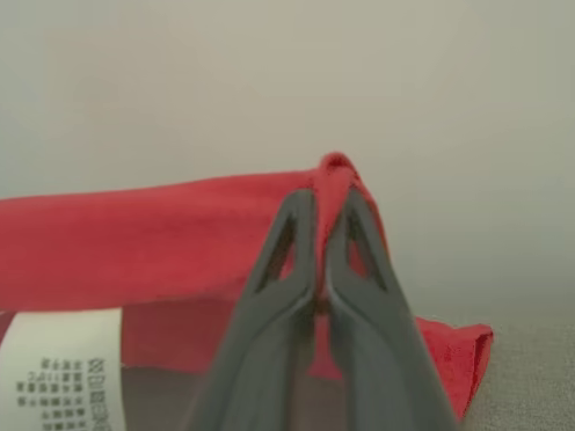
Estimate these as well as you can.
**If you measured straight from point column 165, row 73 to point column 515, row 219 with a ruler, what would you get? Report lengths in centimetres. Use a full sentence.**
Point column 515, row 219 lies at a distance from point column 165, row 73 of about 32.9 cm.

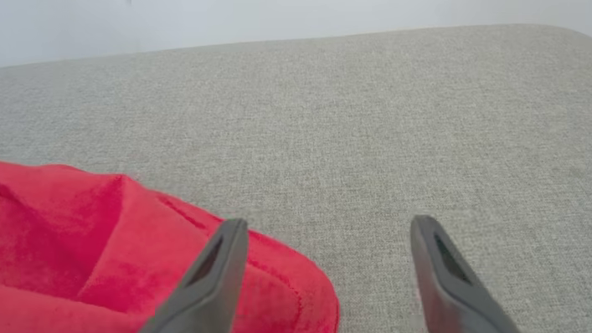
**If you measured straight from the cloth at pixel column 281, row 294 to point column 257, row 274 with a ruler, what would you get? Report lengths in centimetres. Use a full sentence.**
Point column 257, row 274 lies at a distance from the cloth at pixel column 281, row 294 of about 1.1 cm.

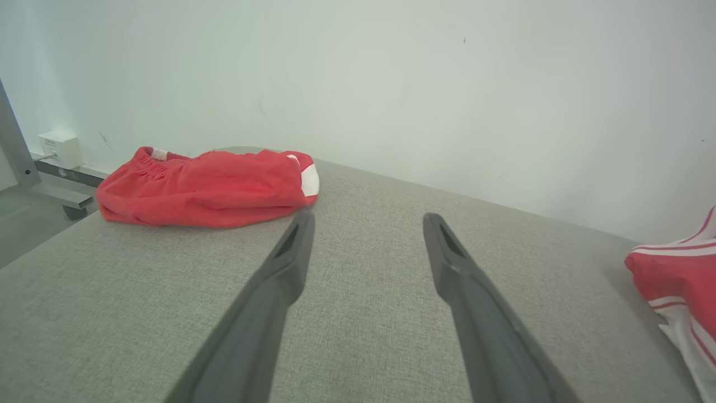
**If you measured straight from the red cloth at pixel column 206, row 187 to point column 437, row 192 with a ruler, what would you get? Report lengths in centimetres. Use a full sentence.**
Point column 437, row 192 lies at a distance from the red cloth at pixel column 206, row 187 of about 33.3 cm.

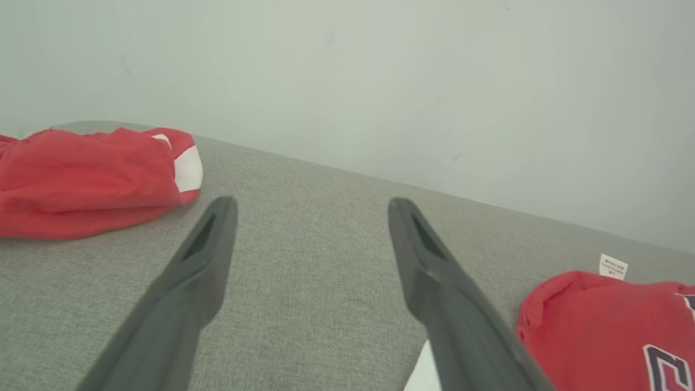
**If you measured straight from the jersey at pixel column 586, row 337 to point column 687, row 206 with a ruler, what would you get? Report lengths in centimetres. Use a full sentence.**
Point column 687, row 206 lies at a distance from the jersey at pixel column 586, row 337 of about 68.2 cm.

